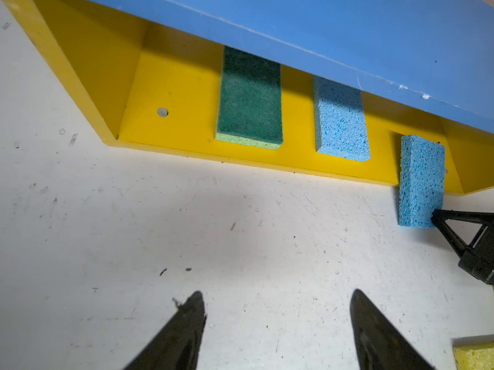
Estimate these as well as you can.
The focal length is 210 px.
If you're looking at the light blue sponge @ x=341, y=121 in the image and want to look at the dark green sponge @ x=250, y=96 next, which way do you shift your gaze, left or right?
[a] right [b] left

b

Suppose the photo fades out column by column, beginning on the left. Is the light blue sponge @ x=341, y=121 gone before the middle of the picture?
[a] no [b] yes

a

